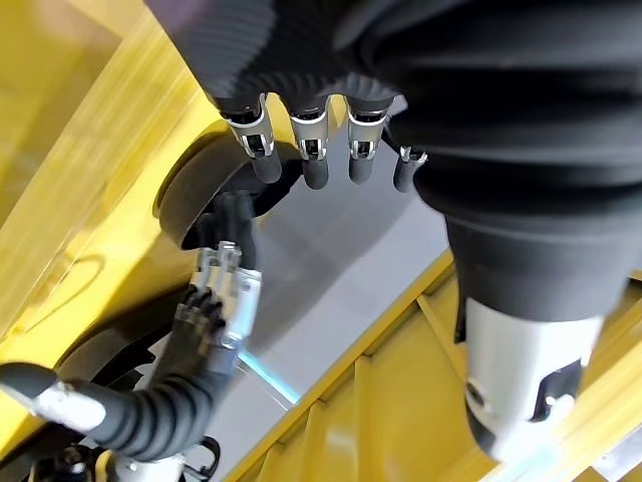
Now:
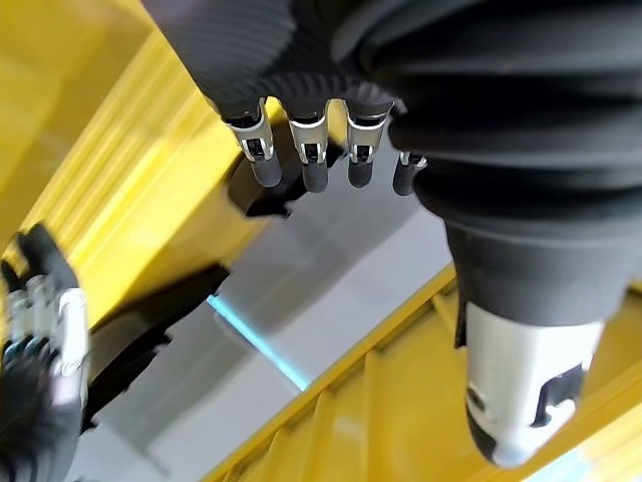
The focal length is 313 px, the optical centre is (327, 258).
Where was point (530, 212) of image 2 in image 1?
on the gripper
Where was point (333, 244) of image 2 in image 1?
[319, 255]
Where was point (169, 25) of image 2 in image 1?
on the gripper
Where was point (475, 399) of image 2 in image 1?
on the gripper
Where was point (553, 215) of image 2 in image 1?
on the gripper
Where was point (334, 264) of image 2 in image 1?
[321, 275]
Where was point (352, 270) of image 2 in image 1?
[339, 280]
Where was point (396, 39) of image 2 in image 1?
on the gripper
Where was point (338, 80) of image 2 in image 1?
on the gripper
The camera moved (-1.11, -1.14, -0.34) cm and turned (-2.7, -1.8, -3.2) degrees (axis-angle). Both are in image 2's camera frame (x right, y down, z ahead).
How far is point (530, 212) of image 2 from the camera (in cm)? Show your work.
Same point in image 1: it moves with the camera, so can't triangulate
Depth: about 4.8 cm
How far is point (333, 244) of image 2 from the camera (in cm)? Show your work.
Same point in image 1: (319, 255)
Lens distortion: small
Corrected for the turn = (319, 255) rotated by (2.7, 1.8, 3.2) degrees = (329, 240)
Parallax in x = 329 - 333 = -4 px, too small to triangulate
Depth: about 91.6 cm
